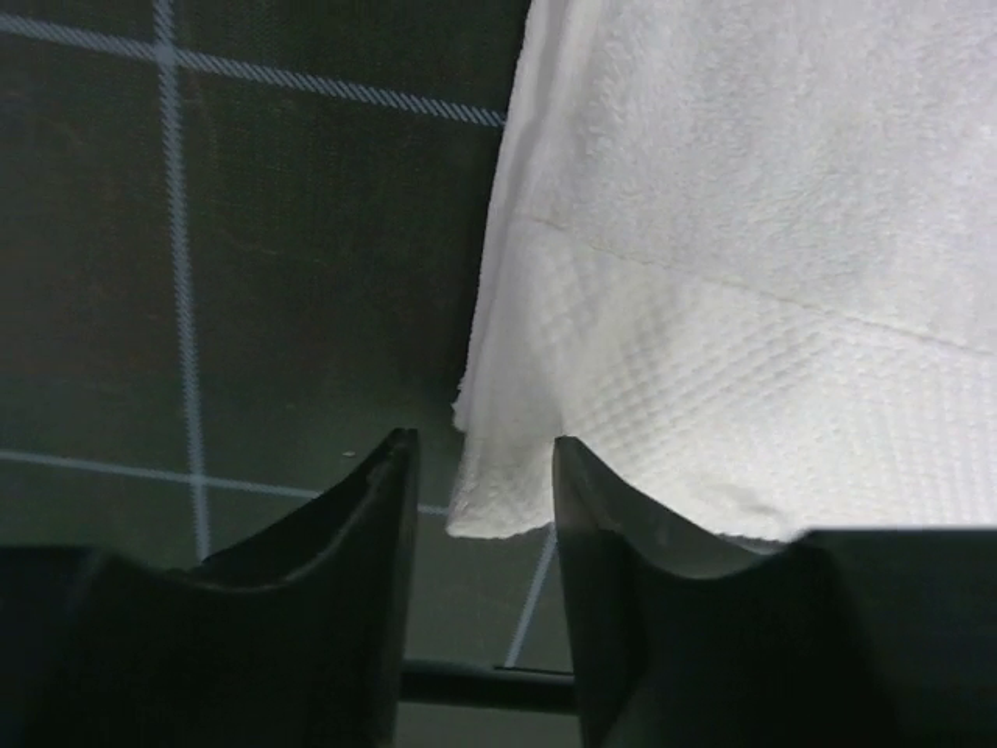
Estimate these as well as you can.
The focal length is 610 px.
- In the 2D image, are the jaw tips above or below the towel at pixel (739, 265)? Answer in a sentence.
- The jaw tips appear below the towel at pixel (739, 265) in the 2D image.
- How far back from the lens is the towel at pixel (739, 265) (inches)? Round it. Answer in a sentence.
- It's roughly 5 inches from the lens.
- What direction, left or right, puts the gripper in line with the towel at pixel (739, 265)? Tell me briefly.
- Right, judging by the image.
